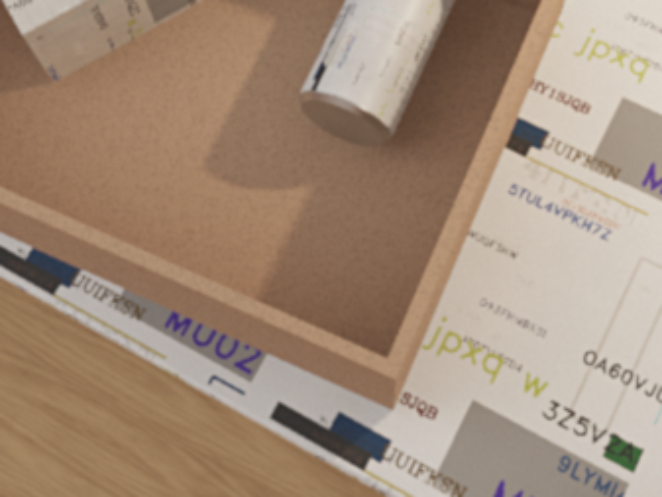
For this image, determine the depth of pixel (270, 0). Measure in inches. 31.4 in
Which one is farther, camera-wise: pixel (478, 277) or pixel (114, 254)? pixel (478, 277)
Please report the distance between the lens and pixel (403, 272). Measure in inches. 29.2 in
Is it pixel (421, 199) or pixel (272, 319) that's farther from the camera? pixel (421, 199)
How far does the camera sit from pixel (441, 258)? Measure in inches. 24.5 in
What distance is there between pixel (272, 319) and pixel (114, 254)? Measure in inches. 3.8 in
